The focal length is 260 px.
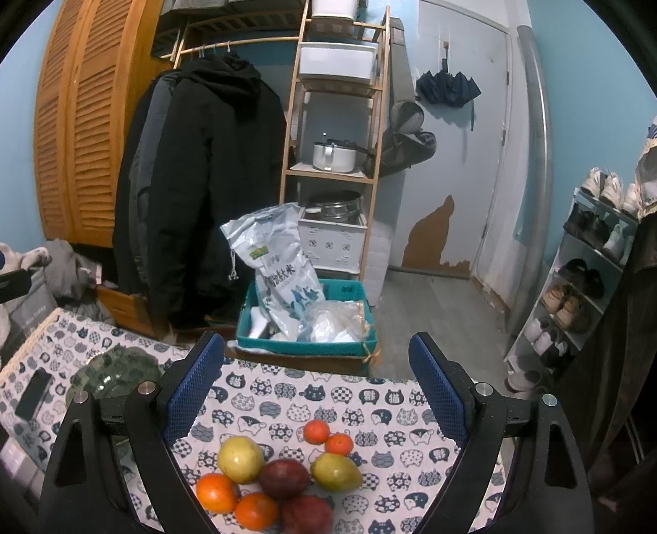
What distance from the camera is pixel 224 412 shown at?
38.2cm

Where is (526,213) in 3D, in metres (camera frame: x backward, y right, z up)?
(-1.271, 1.265, 0.338)

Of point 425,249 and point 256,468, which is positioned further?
point 425,249

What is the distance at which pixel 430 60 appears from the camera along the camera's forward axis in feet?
3.68

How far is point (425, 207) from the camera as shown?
1.59 metres

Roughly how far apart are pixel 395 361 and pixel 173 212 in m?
1.01

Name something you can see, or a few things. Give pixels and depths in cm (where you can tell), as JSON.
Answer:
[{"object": "red plum", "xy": [306, 516]}, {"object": "orange", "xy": [217, 493]}, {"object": "yellow-green pear", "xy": [336, 472], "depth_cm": 28.3}, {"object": "yellow apple", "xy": [240, 459], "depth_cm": 27.4}, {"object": "dark plum", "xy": [283, 478], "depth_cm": 26.2}, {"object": "teal bin", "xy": [306, 327], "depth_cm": 66.3}]

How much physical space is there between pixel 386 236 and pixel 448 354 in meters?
0.64

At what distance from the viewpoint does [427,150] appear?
0.73 meters

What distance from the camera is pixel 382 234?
3.891ft

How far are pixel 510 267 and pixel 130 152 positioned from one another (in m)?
2.02

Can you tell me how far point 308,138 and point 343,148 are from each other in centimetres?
29.5

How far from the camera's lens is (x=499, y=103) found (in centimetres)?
120.4

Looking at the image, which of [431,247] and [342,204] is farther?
[431,247]

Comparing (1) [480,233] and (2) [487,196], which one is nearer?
(2) [487,196]

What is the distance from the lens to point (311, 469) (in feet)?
0.98

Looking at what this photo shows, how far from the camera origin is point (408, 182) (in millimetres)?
1519

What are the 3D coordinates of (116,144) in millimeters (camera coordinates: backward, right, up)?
(-545, -664, 391)
